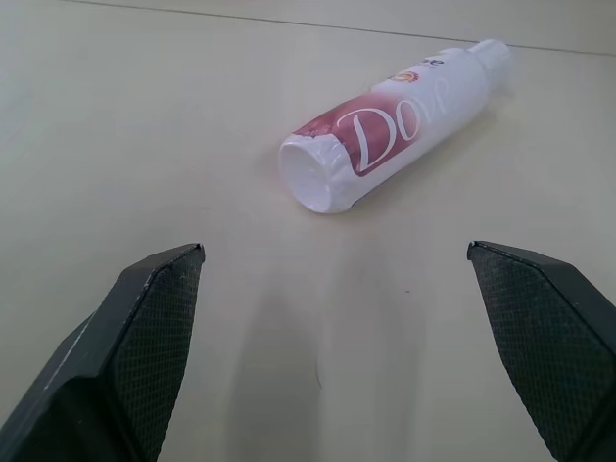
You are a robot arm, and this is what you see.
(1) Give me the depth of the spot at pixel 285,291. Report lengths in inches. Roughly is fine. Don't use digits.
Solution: six inches
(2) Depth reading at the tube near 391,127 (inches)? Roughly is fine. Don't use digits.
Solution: seven inches
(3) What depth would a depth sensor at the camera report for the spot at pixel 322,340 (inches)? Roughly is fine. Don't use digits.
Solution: five inches
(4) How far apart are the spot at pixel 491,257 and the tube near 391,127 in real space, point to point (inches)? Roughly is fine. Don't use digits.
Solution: four inches
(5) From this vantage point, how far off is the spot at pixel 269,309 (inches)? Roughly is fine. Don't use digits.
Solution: six inches
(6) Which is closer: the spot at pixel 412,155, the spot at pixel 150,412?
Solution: the spot at pixel 150,412
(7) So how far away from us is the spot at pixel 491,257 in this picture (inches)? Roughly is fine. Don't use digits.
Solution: four inches
